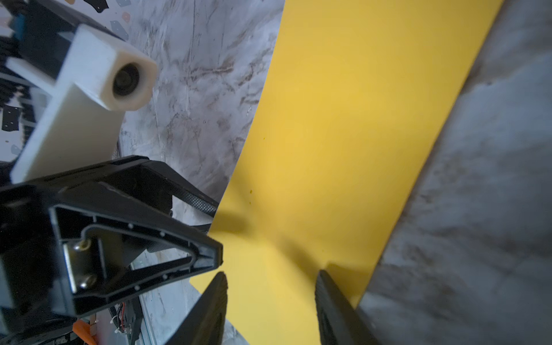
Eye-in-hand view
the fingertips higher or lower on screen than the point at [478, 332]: Higher.
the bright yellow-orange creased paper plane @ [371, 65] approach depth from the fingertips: 28 mm.
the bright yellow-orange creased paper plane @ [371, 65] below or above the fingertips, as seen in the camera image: Above.
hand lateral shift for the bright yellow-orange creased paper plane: Right by 42 mm.
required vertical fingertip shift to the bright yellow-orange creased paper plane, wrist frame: Up by 88 mm.
